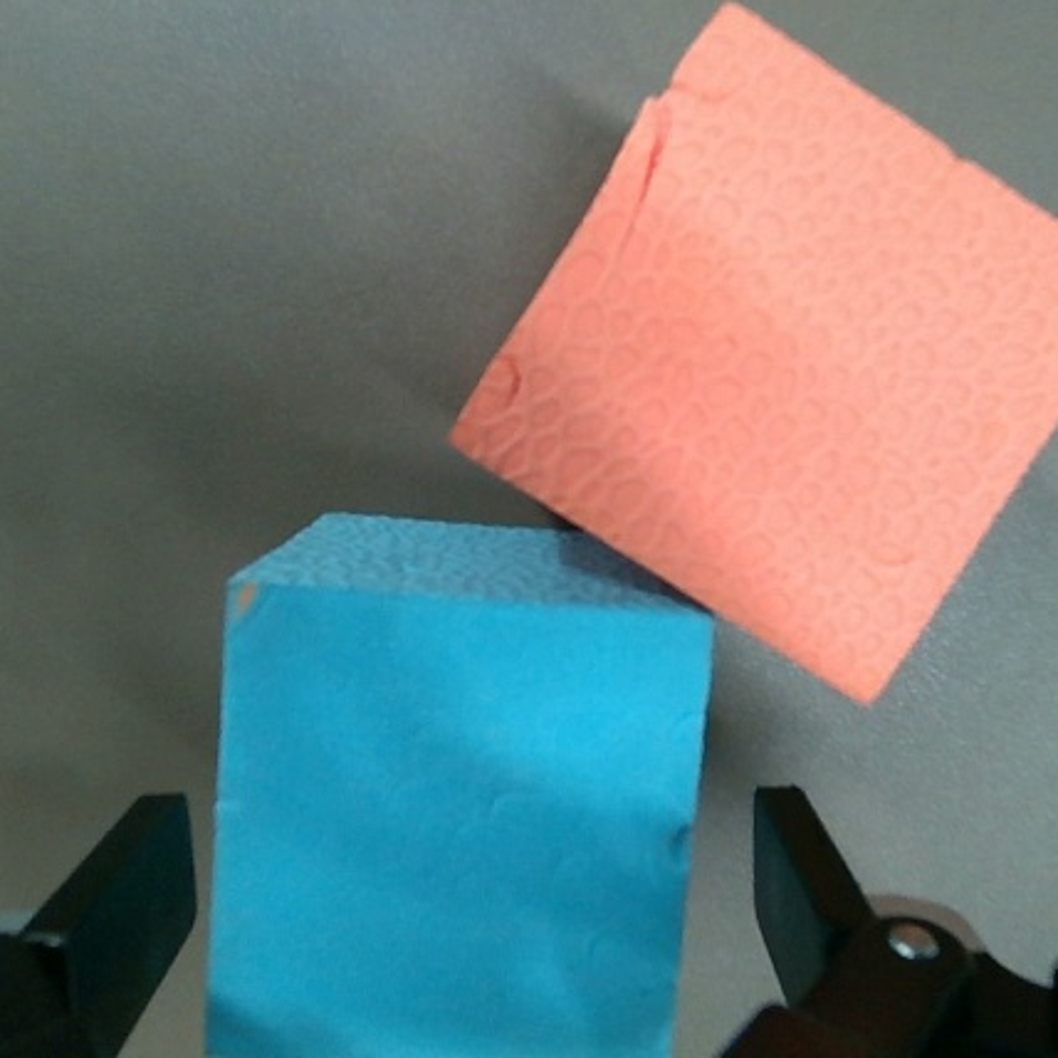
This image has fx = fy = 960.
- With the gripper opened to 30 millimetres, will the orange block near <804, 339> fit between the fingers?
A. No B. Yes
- A
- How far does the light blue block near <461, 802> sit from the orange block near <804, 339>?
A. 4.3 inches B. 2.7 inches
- B
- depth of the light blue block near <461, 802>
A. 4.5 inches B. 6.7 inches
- A
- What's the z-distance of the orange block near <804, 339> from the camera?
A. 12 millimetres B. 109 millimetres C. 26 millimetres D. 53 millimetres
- B
